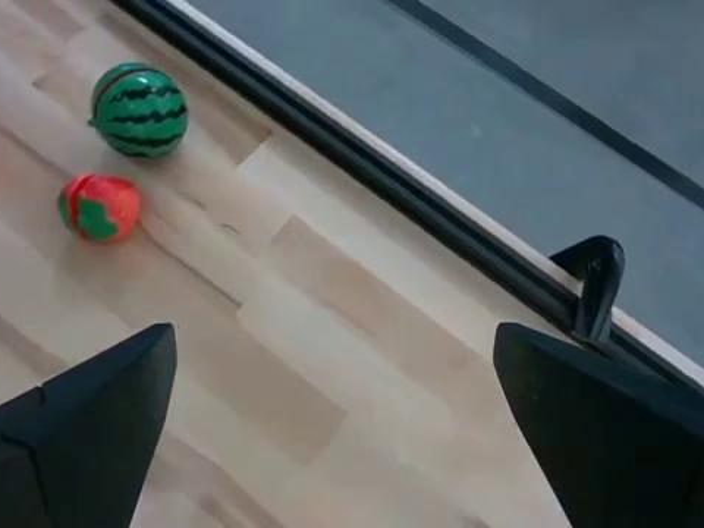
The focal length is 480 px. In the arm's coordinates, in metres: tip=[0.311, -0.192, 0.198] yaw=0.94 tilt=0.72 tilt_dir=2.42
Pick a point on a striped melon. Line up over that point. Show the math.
Striped melon: pixel (138, 101)
Going straight down, the gripper lands at: (295, 404)
Offset right in the image ≈ -0.105 m
Offset up in the image ≈ 0.177 m
Image right, in the arm's axes = (cos(yaw), sin(yaw)) = (cos(0.94), sin(0.94)) = (0.590, 0.808)
Image up, in the arm's axes = (-sin(yaw), cos(yaw)) = (-0.808, 0.590)
Move = offset right * image right + offset up * image up = -0.105 * (0.590, 0.808) + 0.177 * (-0.808, 0.590) = (-0.205, 0.020) m
New position = tip + move = (0.311, -0.192) + (-0.205, 0.020) = (0.106, -0.172) m
Distance to move = sqrt((-0.205)^2 + 0.020^2) = 0.206 m
Lined up already (within 0.02 m)? 0.206 >= 0.02, so no
